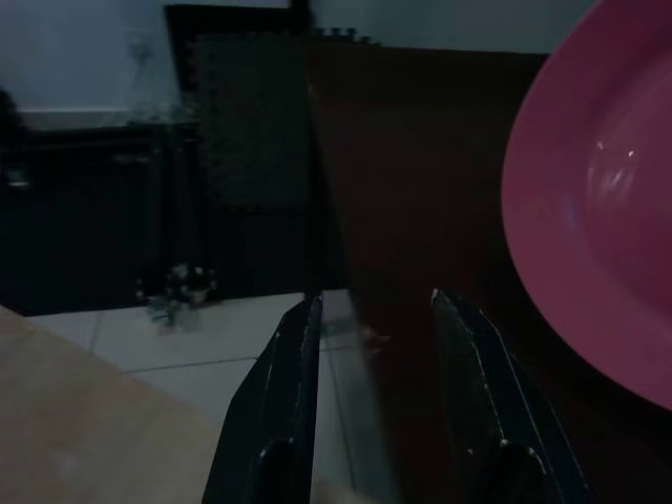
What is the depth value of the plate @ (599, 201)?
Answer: ~0.212 metres
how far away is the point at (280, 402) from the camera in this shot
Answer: ~0.071 metres
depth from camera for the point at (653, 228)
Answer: ~0.195 metres
